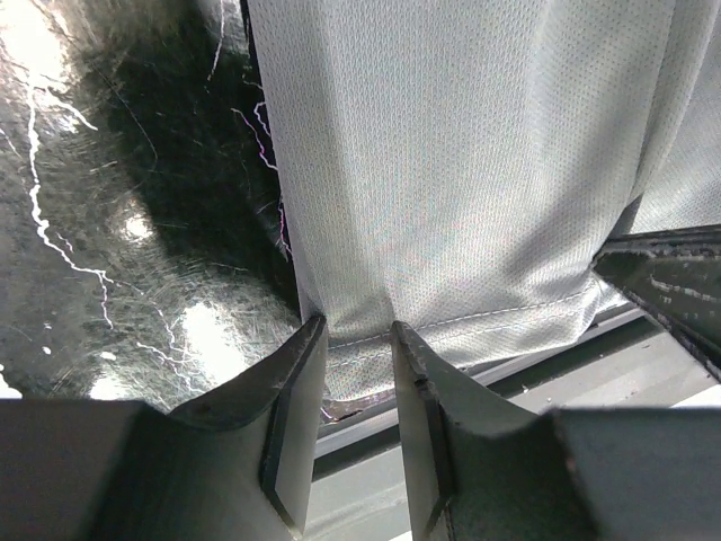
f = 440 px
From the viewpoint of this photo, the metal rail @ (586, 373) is 255 millimetres away.
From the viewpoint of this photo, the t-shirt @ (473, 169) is 127 millimetres away.
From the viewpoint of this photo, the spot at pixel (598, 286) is 168 millimetres away.
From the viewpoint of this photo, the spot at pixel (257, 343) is 147 millimetres away.
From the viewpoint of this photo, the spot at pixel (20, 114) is 86 millimetres away.
